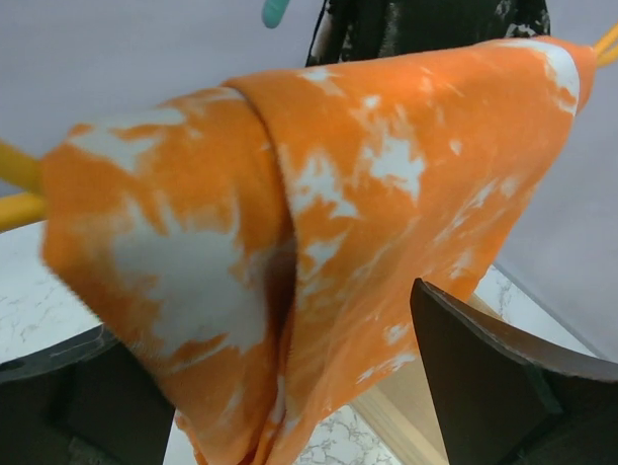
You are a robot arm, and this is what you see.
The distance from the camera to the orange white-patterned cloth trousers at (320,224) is 3.7 inches.
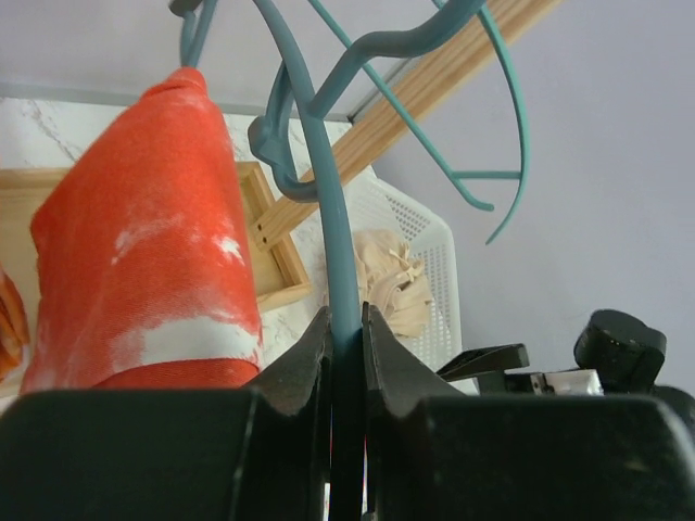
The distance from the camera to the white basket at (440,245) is 34.3 inches.
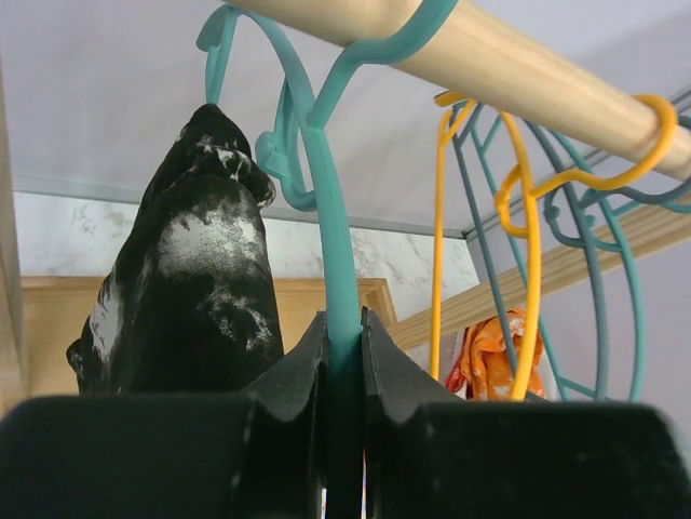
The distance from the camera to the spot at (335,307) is 4.6 inches.
